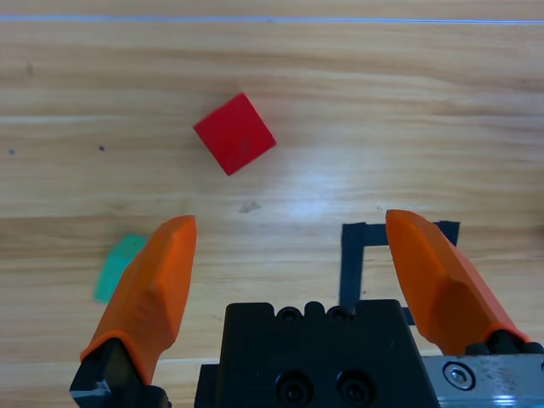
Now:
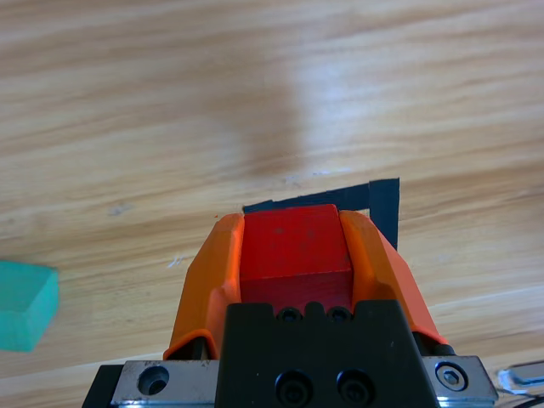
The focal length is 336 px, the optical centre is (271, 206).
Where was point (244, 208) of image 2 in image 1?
[343, 226]
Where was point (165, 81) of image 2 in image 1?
[318, 121]
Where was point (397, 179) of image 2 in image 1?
[458, 223]
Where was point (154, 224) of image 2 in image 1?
[270, 228]
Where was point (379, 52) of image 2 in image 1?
[459, 129]
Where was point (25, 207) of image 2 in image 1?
[177, 195]
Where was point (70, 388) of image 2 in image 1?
hidden
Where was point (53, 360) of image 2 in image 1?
hidden
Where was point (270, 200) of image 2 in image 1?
[364, 222]
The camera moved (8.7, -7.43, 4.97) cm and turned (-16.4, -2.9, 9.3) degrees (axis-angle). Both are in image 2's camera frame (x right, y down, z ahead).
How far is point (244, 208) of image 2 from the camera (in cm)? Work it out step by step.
Match in image 1: (343, 226)
Lens distortion: small
With the camera's turn undone = (343, 226) rotated by (16.4, 2.9, -9.3) degrees = (358, 114)
Parallax in x = 358 − 244 = 114 px
Pixels from centre = 358 − 271 = 87 px
Depth = (focal length × move right − pixels from centre × move ahead) / parallax = (336 × 8.7 − 87 × 4.97) / 114 = (2923.2 − 432.39) / 114 = 2490.81 / 114 = 21.8 cm
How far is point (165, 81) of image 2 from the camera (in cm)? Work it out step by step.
Match in image 1: (318, 121)
Lens distortion: small
With the camera's turn undone = (318, 121) rotated by (16.4, 2.9, -9.3) degrees = (318, -3)
Parallax in x = 318 − 165 = 153 px
Pixels from centre = 318 − 271 = 47 px
Depth = (focal length × move right − pixels from centre × move ahead) / parallax = (336 × 8.7 − 47 × 4.97) / 153 = (2923.2 − 233.59) / 153 = 2689.61 / 153 = 17.6 cm
